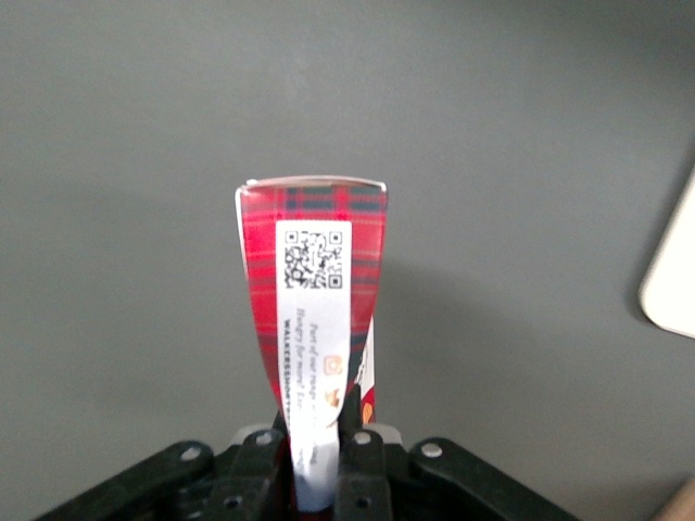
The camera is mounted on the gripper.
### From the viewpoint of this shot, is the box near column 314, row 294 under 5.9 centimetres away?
Nope

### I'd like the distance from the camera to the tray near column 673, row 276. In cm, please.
Roughly 43.0 centimetres from the viewpoint.

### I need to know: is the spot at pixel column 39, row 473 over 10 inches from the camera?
Yep

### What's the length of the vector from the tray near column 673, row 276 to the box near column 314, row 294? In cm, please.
47.1 centimetres or so.

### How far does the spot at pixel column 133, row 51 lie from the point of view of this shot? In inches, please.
Around 15.8 inches.

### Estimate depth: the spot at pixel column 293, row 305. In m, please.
I'd estimate 0.106 metres.

